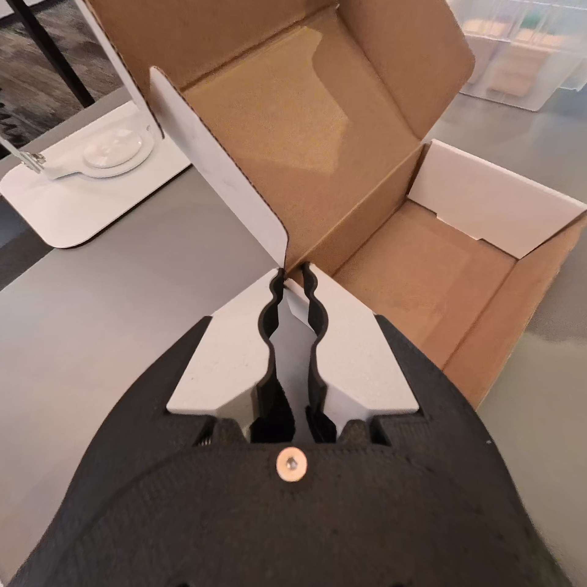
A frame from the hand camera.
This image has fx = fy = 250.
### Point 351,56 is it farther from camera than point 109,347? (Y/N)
N

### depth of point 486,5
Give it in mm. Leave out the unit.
228

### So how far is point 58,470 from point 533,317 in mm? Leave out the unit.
329

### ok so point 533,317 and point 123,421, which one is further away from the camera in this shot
point 533,317

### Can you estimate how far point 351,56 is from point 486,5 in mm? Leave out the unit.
193

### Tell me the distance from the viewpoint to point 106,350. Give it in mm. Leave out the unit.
184

